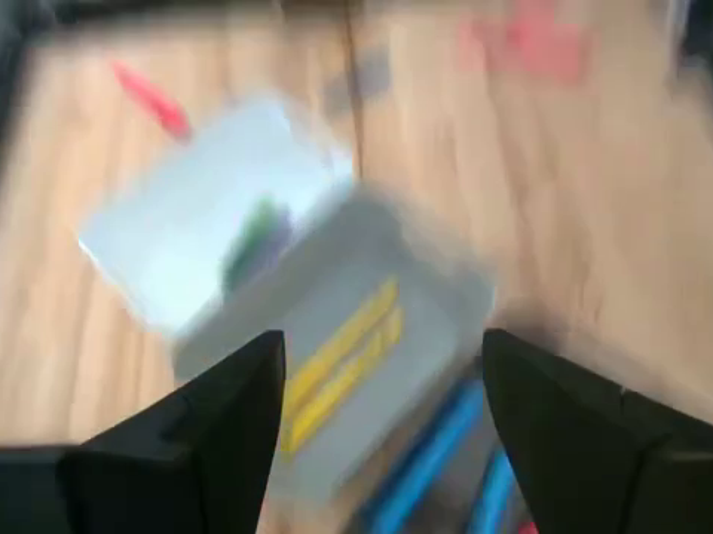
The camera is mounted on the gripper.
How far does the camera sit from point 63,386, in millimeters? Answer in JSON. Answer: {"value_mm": 396}
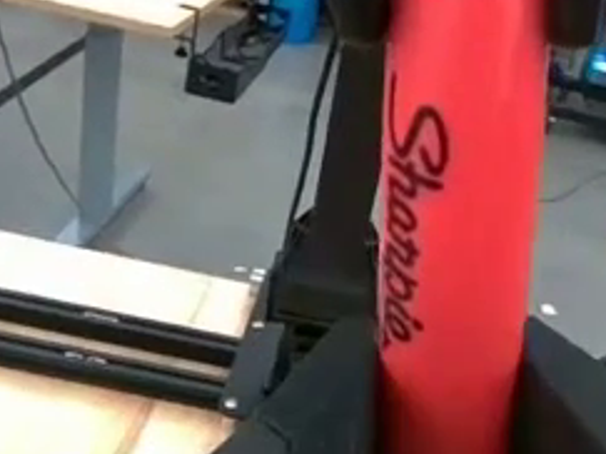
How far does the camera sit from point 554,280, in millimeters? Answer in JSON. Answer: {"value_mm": 2636}
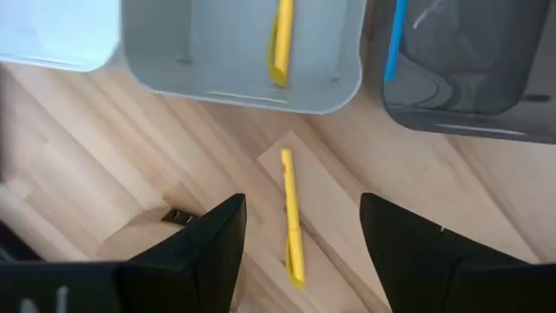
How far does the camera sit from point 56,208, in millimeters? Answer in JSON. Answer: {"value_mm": 287}
